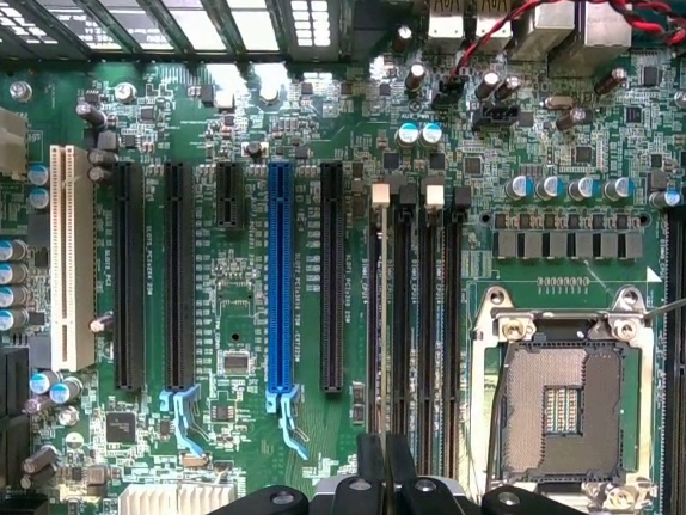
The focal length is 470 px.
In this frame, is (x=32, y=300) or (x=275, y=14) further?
(x=32, y=300)

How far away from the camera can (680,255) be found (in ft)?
0.63

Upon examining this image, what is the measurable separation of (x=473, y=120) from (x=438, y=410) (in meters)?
0.12

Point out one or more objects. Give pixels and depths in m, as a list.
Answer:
- ram (379,327): 0.192 m
- processor socket (562,411): 0.191 m

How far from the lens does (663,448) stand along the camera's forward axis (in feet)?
0.63

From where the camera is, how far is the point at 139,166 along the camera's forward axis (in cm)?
19.0

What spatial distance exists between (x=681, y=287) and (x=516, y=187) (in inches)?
3.26

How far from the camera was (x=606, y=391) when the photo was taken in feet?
0.63

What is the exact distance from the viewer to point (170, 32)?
0.566 feet

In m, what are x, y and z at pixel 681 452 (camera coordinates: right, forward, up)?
(0.143, 0.192, -0.082)

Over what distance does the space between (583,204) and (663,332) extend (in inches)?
2.51

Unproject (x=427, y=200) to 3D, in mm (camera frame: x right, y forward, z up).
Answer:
(31, 175, 21)

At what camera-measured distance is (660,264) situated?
0.19 meters

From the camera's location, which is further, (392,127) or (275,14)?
(392,127)

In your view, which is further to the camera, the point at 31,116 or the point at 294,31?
the point at 31,116

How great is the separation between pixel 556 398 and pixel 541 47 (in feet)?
0.46

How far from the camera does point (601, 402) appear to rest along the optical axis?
19.2 cm

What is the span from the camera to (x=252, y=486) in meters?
0.19
